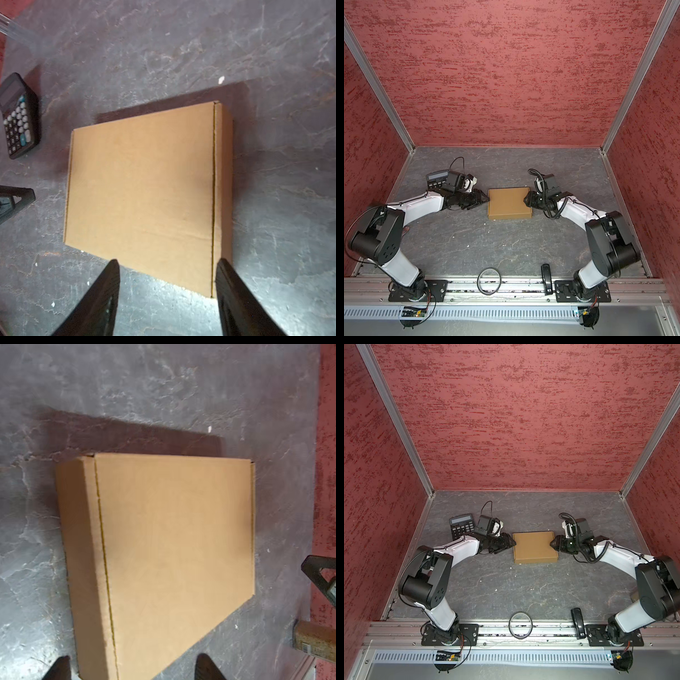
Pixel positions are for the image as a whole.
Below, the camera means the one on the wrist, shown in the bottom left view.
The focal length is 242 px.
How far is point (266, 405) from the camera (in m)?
0.369
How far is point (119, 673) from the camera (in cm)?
14.6
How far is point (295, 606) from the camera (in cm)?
51.3
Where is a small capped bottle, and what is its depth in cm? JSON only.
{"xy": [327, 647], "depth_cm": 46.4}
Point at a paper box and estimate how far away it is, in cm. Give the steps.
Position in the image: (163, 559)
Edges: (154, 455), (158, 673)
Size in the image = √((158 − 154)² + (673 − 455)²) = 218 px
Real size ≈ 14.0 cm
Depth = focal length × real size / size in the image = 242 × 14.0 / 218 = 15.5 cm
